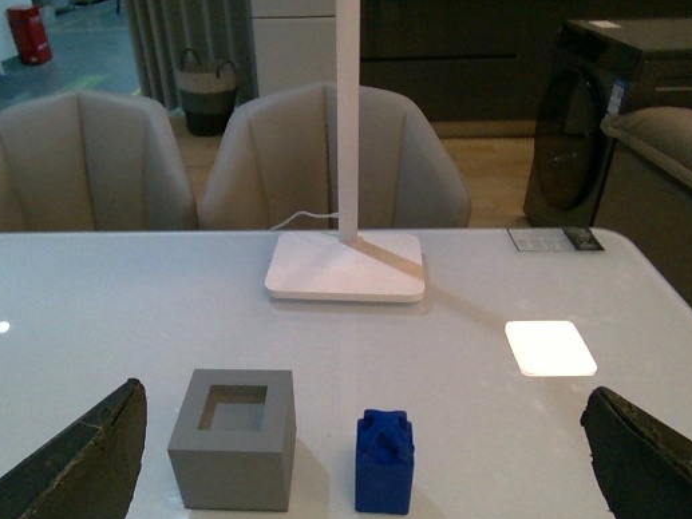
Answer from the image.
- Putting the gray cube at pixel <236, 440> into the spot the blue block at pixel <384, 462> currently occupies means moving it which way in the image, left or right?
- right
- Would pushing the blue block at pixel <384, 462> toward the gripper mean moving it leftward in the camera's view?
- yes
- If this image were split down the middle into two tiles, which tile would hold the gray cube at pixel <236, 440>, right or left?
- left
